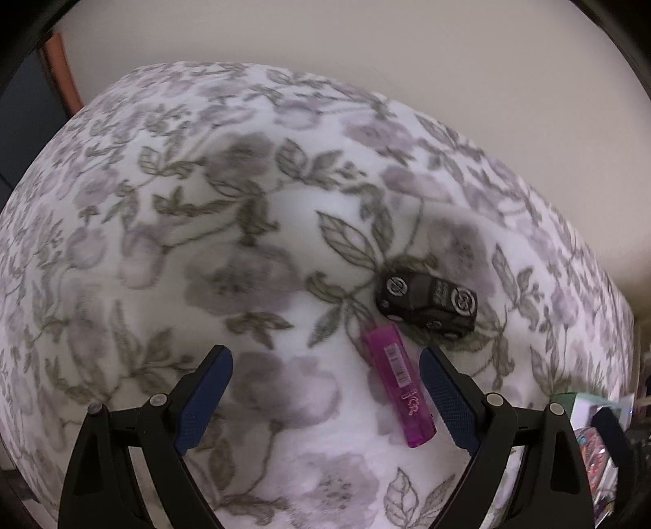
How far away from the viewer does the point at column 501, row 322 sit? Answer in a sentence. Seen from the camera, the point at column 501, row 322 lies at a depth of 16.3 cm.
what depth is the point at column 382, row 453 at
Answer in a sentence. The distance from the camera to the point at column 382, row 453 comes out to 12.5 cm.
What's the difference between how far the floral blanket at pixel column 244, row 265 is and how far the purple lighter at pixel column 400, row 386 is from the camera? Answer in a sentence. The depth of the floral blanket at pixel column 244, row 265 exceeds that of the purple lighter at pixel column 400, row 386 by 2.6 cm.
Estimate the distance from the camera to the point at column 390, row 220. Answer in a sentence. The point at column 390, row 220 lies at roughly 18.0 cm from the camera.
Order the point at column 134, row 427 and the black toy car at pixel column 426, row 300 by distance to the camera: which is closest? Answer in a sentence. Comparing the point at column 134, row 427 and the black toy car at pixel column 426, row 300, the smaller distance from the camera belongs to the point at column 134, row 427.
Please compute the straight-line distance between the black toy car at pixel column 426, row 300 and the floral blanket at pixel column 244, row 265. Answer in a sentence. The vector from the black toy car at pixel column 426, row 300 to the floral blanket at pixel column 244, row 265 has a length of 11.6 cm.
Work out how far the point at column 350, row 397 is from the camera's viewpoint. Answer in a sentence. The point at column 350, row 397 has a depth from the camera of 13.6 cm.
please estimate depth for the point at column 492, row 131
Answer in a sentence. The point at column 492, row 131 is at a depth of 22.4 cm.
